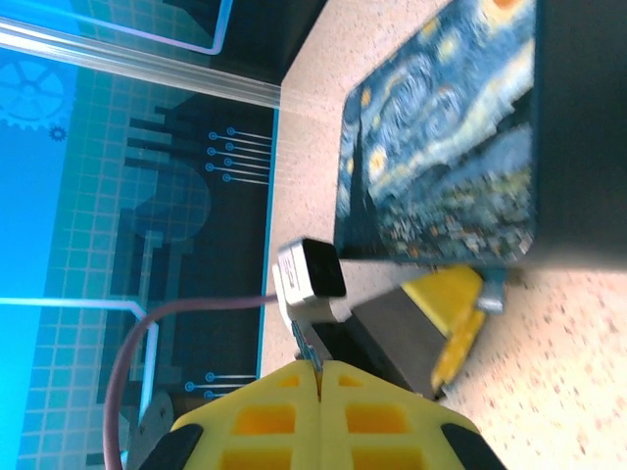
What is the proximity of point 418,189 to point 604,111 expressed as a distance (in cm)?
8.0

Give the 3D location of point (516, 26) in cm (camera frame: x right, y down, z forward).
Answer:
(7.7, -8.1, 14.4)

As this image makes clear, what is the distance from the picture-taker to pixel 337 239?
0.921ft

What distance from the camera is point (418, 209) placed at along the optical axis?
0.193 meters

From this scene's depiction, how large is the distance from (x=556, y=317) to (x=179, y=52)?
84.0 centimetres

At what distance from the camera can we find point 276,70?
0.838 metres

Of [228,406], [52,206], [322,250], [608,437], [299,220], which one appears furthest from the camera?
[52,206]

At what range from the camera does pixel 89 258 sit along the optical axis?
0.742 metres

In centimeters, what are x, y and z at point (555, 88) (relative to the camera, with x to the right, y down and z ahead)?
(8.5, -5.3, 13.4)

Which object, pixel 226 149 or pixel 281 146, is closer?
pixel 281 146

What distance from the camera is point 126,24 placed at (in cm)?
71.8

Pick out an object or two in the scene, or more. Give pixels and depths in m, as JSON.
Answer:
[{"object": "thin bluish key", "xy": [306, 348], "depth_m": 0.213}]

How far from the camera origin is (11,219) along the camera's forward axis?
0.703 metres

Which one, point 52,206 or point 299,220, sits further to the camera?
point 52,206

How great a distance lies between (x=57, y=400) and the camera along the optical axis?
69.0cm

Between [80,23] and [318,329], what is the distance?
0.819 m

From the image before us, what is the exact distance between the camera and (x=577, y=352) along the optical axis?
184 millimetres

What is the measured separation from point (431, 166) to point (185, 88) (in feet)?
2.633
